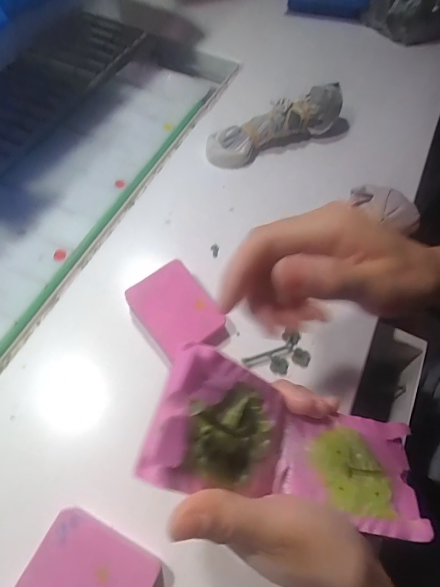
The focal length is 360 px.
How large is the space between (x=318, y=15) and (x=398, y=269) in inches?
19.43

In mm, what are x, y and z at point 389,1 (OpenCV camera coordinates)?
(206, -354, 434)

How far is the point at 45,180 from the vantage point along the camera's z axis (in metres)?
0.356

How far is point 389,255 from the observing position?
17.1cm

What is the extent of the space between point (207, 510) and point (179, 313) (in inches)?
6.58

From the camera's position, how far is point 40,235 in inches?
12.82

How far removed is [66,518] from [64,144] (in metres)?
0.343

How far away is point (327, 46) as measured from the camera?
56.1 cm

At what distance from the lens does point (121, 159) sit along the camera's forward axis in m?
0.373

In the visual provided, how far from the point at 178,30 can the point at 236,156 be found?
0.282 meters

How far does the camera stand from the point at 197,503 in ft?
0.457

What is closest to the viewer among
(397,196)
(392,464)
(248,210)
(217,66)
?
(392,464)

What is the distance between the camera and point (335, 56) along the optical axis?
22.65 inches

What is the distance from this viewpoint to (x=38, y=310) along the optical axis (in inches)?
11.89

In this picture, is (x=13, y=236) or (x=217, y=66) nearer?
(x=13, y=236)

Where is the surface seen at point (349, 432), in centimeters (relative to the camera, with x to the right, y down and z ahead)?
(7.4, 8.0, 20.5)

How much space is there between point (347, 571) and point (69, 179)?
0.370 m

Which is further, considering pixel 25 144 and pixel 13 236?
pixel 25 144

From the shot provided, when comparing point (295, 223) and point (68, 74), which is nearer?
point (295, 223)

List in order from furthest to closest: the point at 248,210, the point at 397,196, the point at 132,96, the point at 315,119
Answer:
the point at 248,210
the point at 132,96
the point at 315,119
the point at 397,196

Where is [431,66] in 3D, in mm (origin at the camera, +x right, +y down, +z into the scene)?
(306, -328, 517)

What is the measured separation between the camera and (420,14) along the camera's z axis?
0.427 m

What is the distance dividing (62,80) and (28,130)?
3.48 inches
